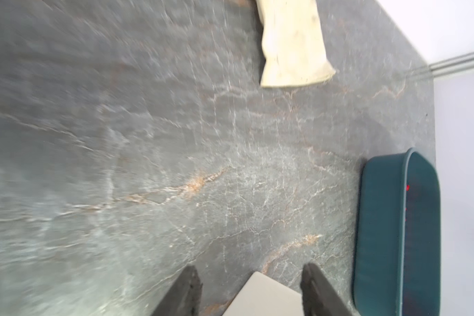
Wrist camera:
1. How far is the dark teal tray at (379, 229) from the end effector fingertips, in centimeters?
About 28.8 centimeters.
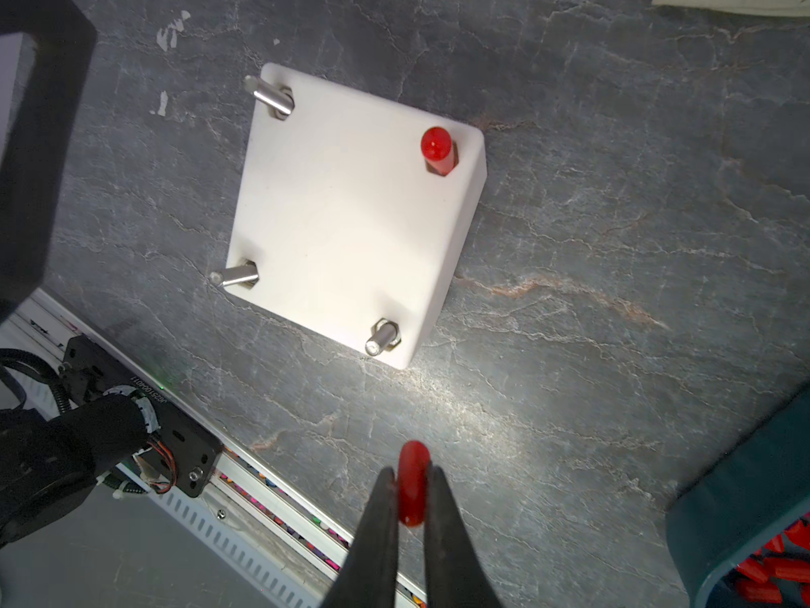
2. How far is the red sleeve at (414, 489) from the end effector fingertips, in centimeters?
About 0.6 centimeters.
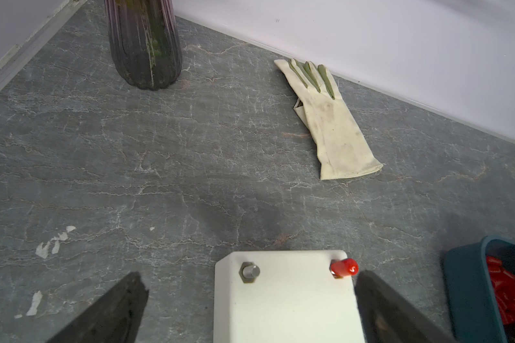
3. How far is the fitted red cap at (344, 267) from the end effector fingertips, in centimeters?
About 11.8 centimeters.
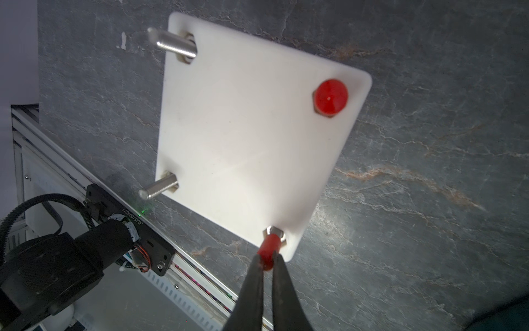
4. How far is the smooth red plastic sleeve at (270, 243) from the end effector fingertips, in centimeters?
About 1.1 centimeters.
